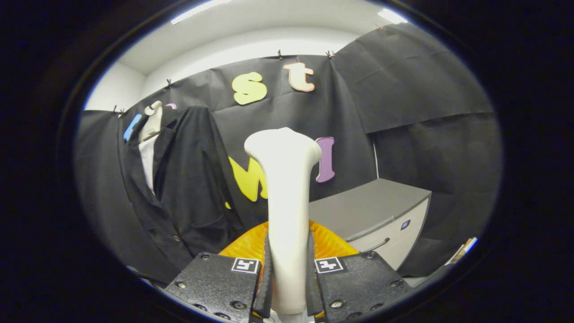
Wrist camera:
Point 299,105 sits 77.8cm from the camera.
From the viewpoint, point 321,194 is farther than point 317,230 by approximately 76.0cm.
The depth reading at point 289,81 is 75.3cm.
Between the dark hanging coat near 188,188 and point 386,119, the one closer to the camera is the dark hanging coat near 188,188.
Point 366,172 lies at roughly 87.9cm from the camera.
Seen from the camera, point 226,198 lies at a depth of 34.0cm.
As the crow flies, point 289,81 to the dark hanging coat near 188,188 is 83.7cm.
